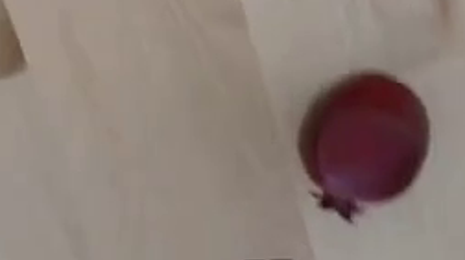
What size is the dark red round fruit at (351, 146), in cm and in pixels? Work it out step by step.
Real span ≈ 4.5 cm
Opposite edges: (306, 170), (424, 109)
Span in the image = sqrt((424 - 306)^2 + (170 - 109)^2) = 133 px
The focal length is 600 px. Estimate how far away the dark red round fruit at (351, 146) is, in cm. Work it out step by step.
Distance = focal length * real span / span in the image = 600 * 4.5 / 133 = 20.3 cm
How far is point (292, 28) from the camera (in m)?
0.231
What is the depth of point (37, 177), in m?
0.266
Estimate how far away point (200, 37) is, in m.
0.238
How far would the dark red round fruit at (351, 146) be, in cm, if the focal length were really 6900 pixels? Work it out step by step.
Distance = focal length * real span / span in the image = 6900 * 4.5 / 133 = 233.5 cm
